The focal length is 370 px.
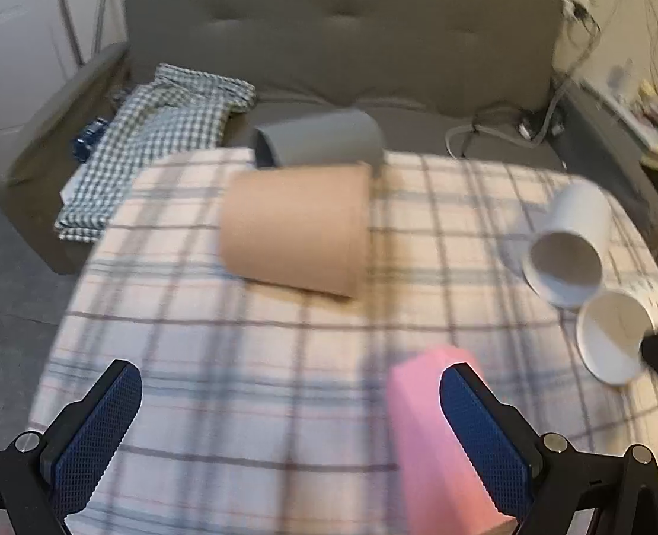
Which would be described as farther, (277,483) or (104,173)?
(104,173)

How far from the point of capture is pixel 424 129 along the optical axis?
80.1 cm

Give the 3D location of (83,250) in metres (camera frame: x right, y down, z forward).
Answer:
(-0.465, -0.032, 0.583)

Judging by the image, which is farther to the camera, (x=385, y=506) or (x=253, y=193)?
(x=253, y=193)

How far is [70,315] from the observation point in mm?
227

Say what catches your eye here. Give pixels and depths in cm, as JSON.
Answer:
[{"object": "tan cup", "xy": [297, 229], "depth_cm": 20.3}, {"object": "grey cup", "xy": [321, 140], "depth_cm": 27.1}, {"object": "checked cloth", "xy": [161, 129], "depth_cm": 65.3}, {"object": "pink cup", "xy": [428, 449], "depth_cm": 15.1}, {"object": "plaid-covered table", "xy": [244, 389], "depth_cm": 20.8}, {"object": "grey sofa", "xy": [339, 34], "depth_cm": 74.8}]

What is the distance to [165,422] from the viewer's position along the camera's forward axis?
188mm

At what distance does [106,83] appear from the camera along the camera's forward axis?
734mm

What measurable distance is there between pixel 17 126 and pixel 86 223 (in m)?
1.101

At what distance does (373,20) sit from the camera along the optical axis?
72.1cm

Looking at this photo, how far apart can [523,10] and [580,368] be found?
0.899 m

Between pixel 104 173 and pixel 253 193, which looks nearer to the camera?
pixel 253 193

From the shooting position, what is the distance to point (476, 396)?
0.297 feet

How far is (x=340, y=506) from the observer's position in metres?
0.168

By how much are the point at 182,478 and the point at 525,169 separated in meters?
0.448

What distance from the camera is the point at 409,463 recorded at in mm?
155

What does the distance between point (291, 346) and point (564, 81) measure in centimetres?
103.4

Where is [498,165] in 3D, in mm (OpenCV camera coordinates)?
(198, -115, 379)
